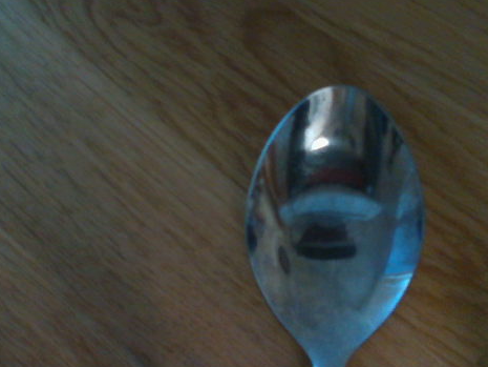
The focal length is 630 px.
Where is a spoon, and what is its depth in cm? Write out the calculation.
Pixel: (335, 220)
Edges: (251, 258), (418, 258)
Size in pixels = 418 - 251 = 167 px
True size ~ 4.0 cm
Distance from the camera = focal length * true size / size in pixels = 630 * 4.0 / 167 = 15.1 cm
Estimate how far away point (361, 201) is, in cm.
14.9
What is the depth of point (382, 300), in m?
0.15
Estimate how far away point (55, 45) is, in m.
0.19
